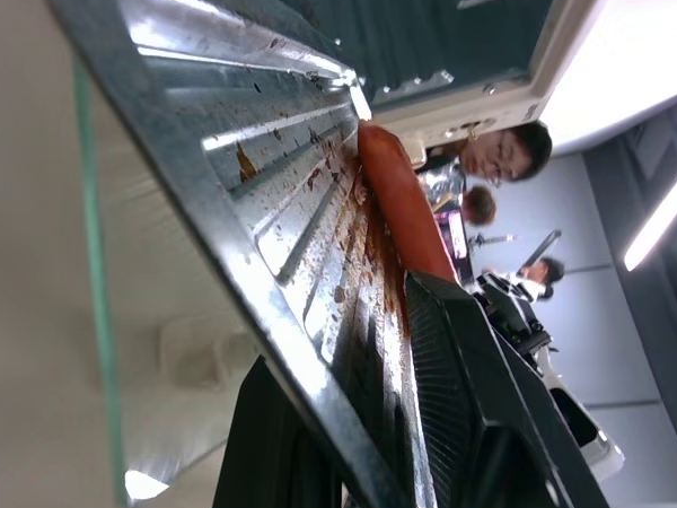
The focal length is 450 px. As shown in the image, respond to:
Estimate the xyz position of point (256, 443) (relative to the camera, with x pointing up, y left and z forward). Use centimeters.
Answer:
(-2.7, 1.1, 6.2)

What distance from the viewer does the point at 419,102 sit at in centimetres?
34.6

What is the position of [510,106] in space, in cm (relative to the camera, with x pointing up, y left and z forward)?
(11.0, -12.9, 33.1)

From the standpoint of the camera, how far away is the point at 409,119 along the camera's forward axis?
0.347 metres

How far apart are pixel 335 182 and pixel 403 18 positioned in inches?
11.71

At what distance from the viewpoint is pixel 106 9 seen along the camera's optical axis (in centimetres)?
6.1

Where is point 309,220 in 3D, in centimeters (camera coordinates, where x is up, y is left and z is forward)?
(0.7, 0.6, 9.2)

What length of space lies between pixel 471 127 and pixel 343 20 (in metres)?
0.139

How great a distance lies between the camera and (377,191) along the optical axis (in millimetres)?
159

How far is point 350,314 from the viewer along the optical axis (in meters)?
0.086

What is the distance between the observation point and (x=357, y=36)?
37.0 cm

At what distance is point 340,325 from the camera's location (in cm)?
7.9

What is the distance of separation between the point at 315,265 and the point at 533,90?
299 mm

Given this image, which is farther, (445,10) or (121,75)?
(445,10)

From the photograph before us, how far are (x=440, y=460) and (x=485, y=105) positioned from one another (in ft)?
1.033

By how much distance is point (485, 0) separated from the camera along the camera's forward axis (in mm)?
331

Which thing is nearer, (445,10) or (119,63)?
(119,63)

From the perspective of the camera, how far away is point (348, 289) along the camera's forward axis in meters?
0.093

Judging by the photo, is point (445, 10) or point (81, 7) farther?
point (445, 10)

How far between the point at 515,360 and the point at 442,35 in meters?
0.338
